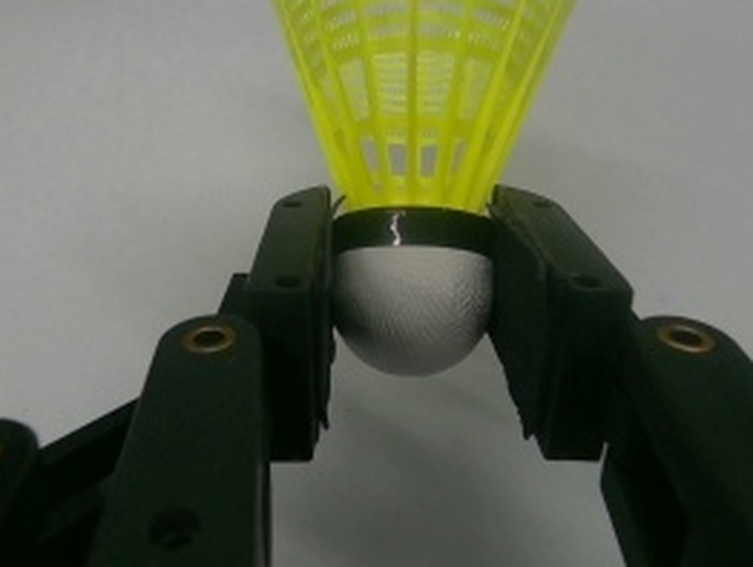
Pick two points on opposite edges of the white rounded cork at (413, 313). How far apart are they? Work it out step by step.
Actual size ~ 2.0 cm
Opposite edges: (413, 246), (413, 375)
Size in pixels = 375 - 246 = 129 px
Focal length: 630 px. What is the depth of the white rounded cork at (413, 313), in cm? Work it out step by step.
Distance from the camera = focal length * actual size / size in pixels = 630 * 2.0 / 129 = 9.8 cm
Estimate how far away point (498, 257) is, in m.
0.096
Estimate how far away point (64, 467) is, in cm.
6.4
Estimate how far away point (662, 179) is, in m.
0.172
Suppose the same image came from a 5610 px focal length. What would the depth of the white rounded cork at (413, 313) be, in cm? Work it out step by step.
Distance from the camera = focal length * actual size / size in pixels = 5610 * 2.0 / 129 = 87.0 cm
